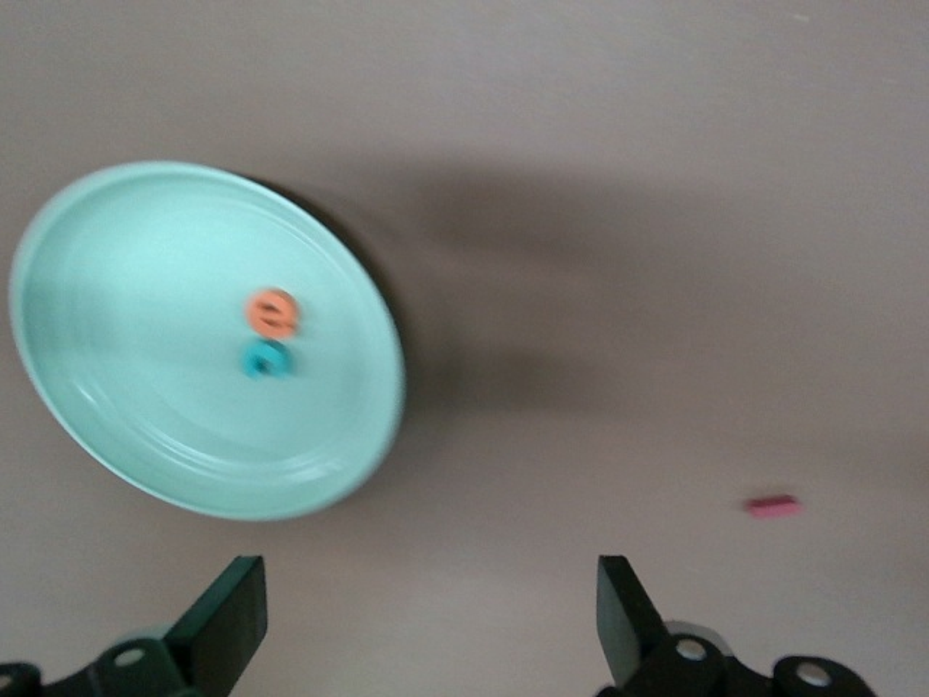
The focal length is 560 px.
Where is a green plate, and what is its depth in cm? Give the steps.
Location: (140, 265)
Opposite edges: (20, 247), (394, 434)
Span in the image = sqrt((394 - 20)**2 + (434 - 247)**2) = 418 px
Actual span ~ 19.8 cm
Depth = focal length * actual span / span in the image = 560 * 19.8 / 418 = 26.5 cm
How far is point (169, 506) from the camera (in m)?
0.36
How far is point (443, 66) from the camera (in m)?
0.24
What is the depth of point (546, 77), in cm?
24.5
